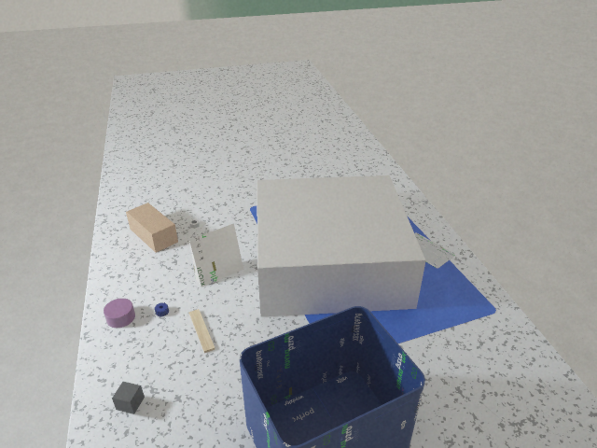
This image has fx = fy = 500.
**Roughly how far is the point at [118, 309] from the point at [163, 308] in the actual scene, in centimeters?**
6

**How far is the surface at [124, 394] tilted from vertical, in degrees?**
90

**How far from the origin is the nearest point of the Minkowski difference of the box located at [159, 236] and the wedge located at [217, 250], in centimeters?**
10

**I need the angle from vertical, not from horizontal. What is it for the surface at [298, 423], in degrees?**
90

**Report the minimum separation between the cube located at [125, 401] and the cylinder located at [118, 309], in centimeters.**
12

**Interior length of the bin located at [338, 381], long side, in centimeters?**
16

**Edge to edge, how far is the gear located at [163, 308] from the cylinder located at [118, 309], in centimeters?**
3

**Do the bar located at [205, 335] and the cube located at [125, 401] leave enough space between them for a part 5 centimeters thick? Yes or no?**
yes

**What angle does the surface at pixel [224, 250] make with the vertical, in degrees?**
15

